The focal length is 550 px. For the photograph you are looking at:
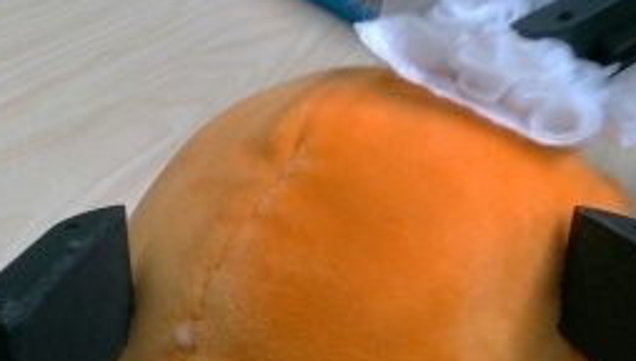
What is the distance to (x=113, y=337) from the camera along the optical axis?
8.8 cm

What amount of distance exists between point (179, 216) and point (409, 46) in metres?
0.054

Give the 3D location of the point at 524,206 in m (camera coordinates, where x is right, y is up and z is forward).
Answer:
(0.036, -0.005, 0.096)

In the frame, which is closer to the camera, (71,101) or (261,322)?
(261,322)

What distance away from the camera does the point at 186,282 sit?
0.292 feet

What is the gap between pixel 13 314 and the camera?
0.061 meters

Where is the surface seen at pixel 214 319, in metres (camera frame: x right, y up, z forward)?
(-0.016, -0.022, 0.084)

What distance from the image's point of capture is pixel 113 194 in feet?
0.682

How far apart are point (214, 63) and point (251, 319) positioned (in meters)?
0.217

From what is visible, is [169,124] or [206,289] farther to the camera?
[169,124]

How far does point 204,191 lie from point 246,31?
0.749 ft

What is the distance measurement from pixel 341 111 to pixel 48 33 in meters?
0.224

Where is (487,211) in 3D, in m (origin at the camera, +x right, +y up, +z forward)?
(0.031, -0.006, 0.101)

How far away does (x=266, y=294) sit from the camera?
84 mm

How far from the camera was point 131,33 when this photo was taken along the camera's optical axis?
280 millimetres

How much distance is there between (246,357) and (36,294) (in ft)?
0.104

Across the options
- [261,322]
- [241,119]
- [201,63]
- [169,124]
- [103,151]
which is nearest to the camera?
[261,322]

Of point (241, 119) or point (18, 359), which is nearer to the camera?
point (18, 359)

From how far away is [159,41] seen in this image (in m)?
0.281

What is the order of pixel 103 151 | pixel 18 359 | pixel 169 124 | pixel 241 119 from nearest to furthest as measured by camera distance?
pixel 18 359, pixel 241 119, pixel 103 151, pixel 169 124

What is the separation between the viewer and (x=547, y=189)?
9.9cm

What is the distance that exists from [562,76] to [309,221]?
0.061m

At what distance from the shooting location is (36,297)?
0.065 m
